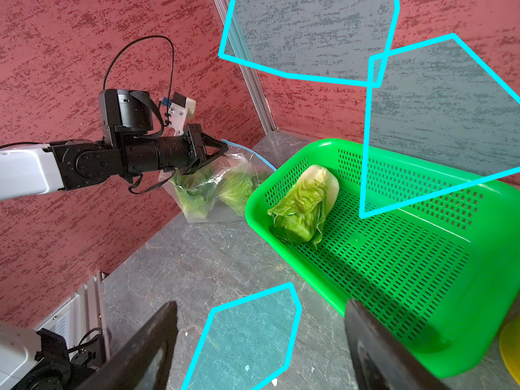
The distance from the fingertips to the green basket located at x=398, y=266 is 35.3 centimetres.
